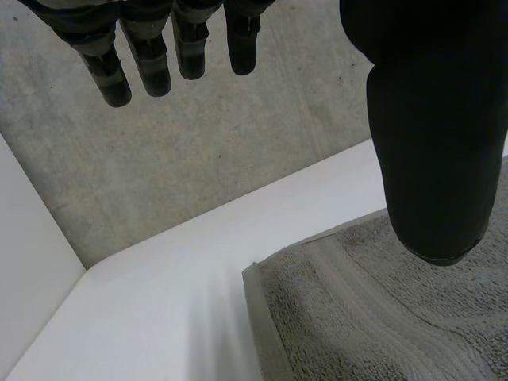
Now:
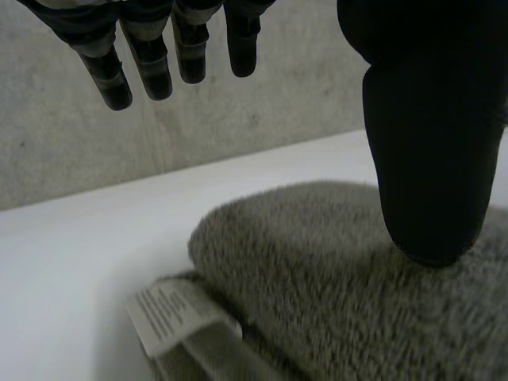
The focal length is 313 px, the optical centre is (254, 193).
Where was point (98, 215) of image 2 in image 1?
[296, 197]
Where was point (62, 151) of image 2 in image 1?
[246, 155]
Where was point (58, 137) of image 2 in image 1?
[242, 145]
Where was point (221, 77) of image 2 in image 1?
[360, 62]
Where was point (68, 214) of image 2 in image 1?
[270, 201]
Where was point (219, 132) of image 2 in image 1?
[364, 112]
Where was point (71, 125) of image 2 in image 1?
[249, 134]
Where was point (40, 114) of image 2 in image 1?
[228, 130]
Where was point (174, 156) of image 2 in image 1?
[329, 143]
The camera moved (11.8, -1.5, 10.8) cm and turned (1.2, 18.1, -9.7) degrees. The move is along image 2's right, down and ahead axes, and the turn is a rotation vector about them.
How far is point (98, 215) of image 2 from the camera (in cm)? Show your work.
Same point in image 1: (296, 197)
Lens distortion: small
With the camera's turn undone = (296, 197) rotated by (-1.2, -18.1, 9.7) degrees = (195, 202)
Parallax in x = 195 − 98 = 97 px
Pixels from centre = 195 − 254 = -59 px
Depth = (focal length × move right − pixels from centre × move ahead) / parallax = (313 × 11.8 − (-59) × 10.8) / 97 = (3693.4 − (-637.2)) / 97 = 4330.6 / 97 = 44.6 cm
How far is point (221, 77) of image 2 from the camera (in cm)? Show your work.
Same point in image 1: (360, 62)
Lens distortion: small
With the camera's turn undone = (360, 62) rotated by (-1.2, -18.1, 9.7) degrees = (276, 88)
Parallax in x = 276 − 221 = 55 px
Pixels from centre = 276 − 254 = 22 px
Depth = (focal length × move right − pixels from centre × move ahead) / parallax = (313 × 11.8 − 22 × 10.8) / 55 = (3693.4 − 237.6) / 55 = 3455.8 / 55 = 62.8 cm
